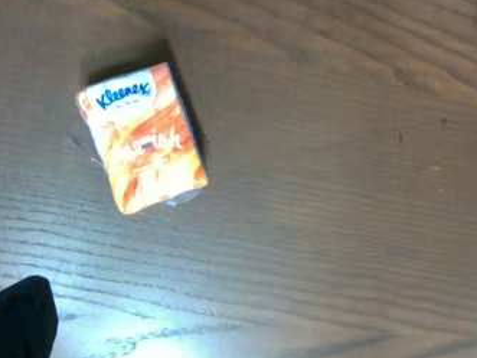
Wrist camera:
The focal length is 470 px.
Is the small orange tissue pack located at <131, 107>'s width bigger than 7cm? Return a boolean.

false

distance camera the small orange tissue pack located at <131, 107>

about 25.6cm

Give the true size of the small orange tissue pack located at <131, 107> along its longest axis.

about 7.3cm

